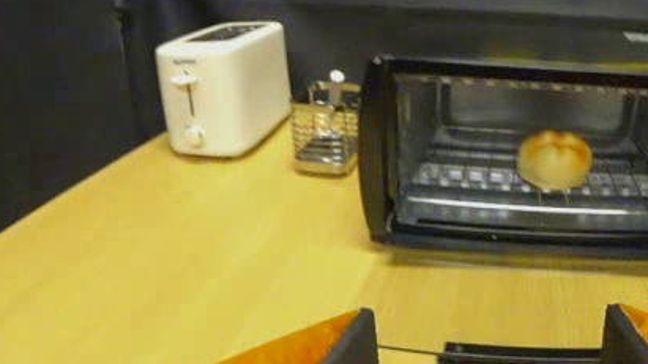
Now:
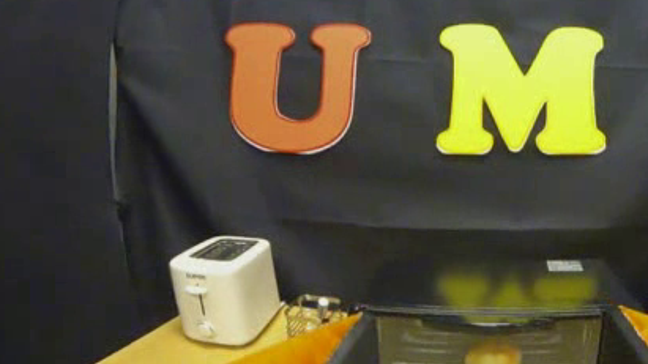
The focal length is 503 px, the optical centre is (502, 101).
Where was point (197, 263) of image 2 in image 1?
[189, 47]
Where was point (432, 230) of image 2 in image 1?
[476, 17]
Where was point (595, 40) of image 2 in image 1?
out of view
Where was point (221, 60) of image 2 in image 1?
out of view
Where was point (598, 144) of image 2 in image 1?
out of view
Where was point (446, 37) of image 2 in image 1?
out of view
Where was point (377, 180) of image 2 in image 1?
out of view
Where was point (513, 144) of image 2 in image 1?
out of view
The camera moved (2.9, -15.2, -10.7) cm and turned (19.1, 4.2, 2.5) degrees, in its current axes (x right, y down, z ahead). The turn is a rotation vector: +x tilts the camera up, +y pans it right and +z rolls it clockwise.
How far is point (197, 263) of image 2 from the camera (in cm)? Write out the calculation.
In image 1: (189, 47)
Lens distortion: too large to triangulate
Depth by eye ≈ 57.2 cm
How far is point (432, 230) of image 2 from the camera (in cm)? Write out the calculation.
In image 1: (476, 17)
Lens distortion: too large to triangulate
Depth by eye ≈ 87.9 cm
